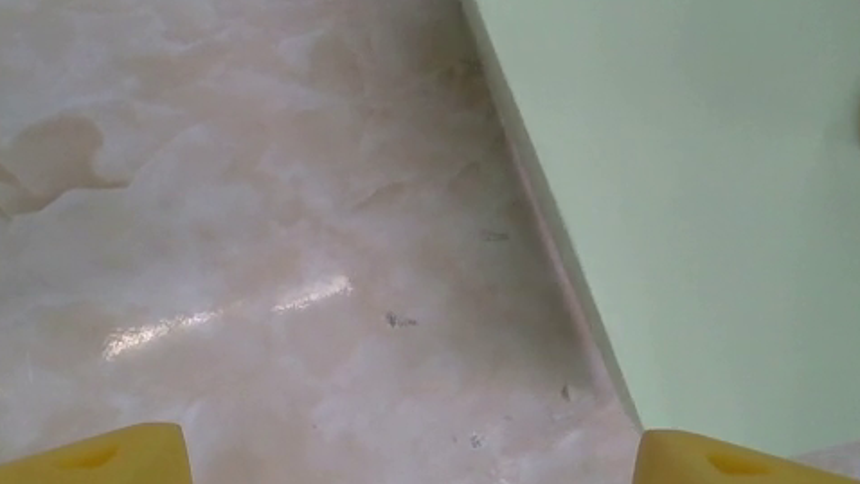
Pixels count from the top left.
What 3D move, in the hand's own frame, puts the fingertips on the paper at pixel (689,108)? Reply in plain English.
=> 3.1 inches to the right, 0.3 inches up and 5.0 inches forward from the fingertips.
